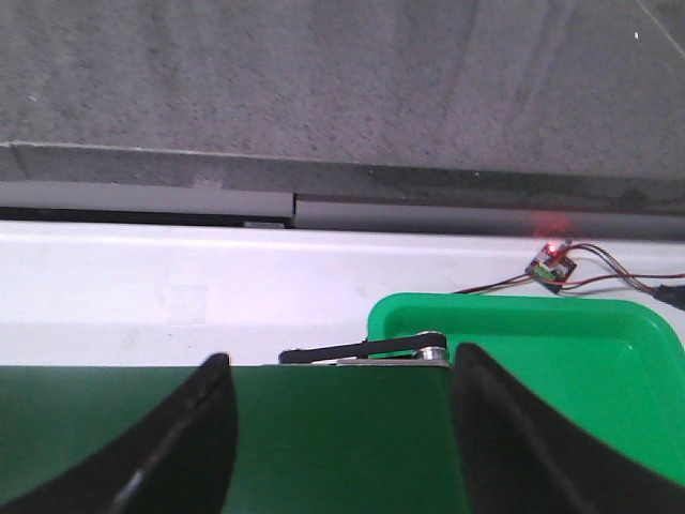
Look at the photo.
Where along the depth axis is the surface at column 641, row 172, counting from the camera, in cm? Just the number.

47.5

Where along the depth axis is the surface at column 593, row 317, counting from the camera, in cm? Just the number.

44.8

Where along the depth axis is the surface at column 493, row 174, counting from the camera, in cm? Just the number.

45.8

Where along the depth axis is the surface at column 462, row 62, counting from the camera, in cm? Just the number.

56.7

